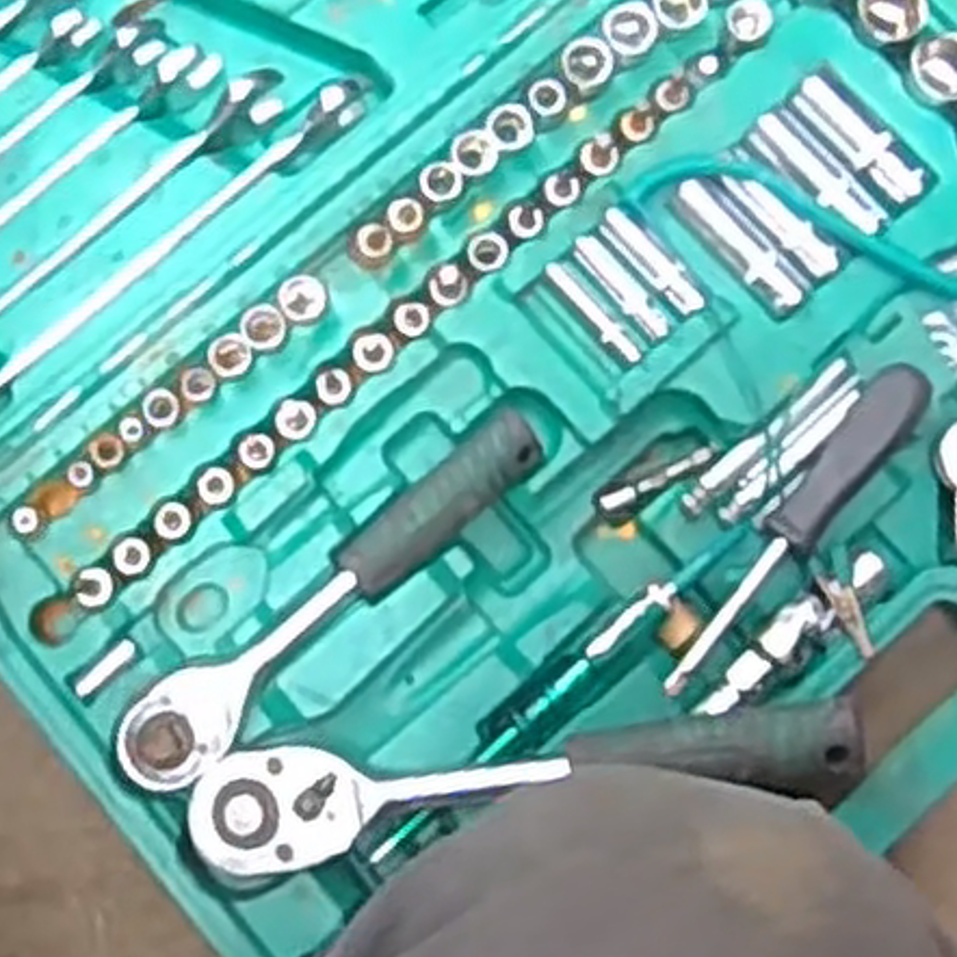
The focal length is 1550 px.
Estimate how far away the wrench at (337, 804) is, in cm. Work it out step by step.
Edge pixels: (187, 825), (864, 742)
True size parallel to the image plane ≈ 24.4 cm
Size in pixels = √((864 - 187)² + (825 - 742)²) = 682 px
Depth = focal length × true size / size in pixels = 1550 × 24.4 / 682 = 55.5 cm
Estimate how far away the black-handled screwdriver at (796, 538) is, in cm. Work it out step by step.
Edge pixels: (926, 377), (664, 689)
True size parallel to the image plane ≈ 15.1 cm
Size in pixels = √((926 - 664)² + (689 - 377)²) = 407 px
Depth = focal length × true size / size in pixels = 1550 × 15.1 / 407 = 57.5 cm
